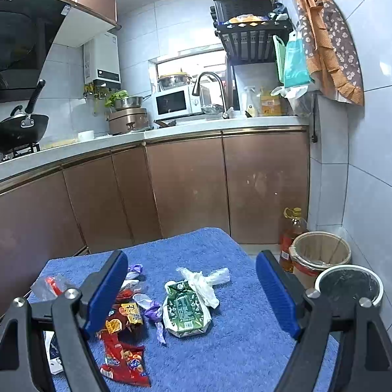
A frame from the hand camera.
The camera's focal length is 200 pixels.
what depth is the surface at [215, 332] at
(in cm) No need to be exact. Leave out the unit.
28
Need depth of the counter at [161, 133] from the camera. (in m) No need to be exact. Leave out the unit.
1.07
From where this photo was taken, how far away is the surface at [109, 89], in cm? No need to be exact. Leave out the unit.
142
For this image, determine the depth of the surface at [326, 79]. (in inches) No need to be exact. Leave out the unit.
22
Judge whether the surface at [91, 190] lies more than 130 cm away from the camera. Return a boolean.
False
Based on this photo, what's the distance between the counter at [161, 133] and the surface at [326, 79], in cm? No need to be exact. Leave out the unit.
86
